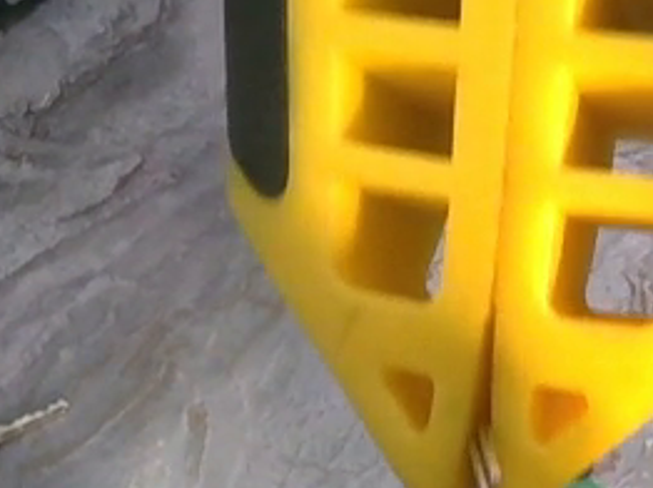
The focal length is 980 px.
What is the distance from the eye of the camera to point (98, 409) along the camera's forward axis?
11.64 inches

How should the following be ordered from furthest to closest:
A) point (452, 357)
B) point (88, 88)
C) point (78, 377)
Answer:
point (88, 88)
point (78, 377)
point (452, 357)

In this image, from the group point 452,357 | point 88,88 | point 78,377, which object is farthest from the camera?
point 88,88

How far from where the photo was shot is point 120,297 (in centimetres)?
32.8

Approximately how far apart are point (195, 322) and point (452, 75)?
243 millimetres

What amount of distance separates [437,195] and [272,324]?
0.757 feet

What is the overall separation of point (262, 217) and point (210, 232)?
25.7 centimetres

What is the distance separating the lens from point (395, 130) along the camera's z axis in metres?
0.092

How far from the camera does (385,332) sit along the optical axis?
88 mm

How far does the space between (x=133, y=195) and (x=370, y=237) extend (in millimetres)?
281

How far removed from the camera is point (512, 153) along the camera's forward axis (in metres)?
0.079

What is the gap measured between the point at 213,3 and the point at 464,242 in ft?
1.285

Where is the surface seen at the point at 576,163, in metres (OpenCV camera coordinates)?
(0.021, -0.007, 0.080)

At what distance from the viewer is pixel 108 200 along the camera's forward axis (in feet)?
1.193

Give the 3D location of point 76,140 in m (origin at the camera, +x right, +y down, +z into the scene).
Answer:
(-0.094, -0.039, 0.391)

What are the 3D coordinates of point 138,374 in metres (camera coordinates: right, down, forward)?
(-0.056, 0.039, 0.303)

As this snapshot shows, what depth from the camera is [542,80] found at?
76 millimetres

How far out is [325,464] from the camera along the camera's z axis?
0.889 ft

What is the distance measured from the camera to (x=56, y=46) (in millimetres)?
442

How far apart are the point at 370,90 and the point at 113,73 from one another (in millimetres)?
353

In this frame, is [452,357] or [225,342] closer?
[452,357]
